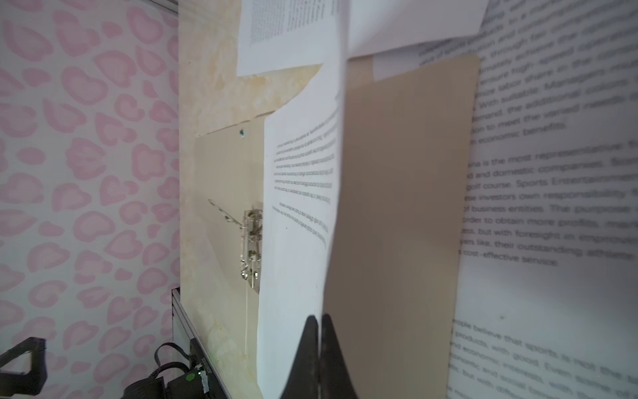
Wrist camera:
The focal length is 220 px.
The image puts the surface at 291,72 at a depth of 22.5 centimeters.
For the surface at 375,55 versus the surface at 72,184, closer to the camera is the surface at 375,55.
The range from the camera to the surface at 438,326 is 13.3 centimeters.
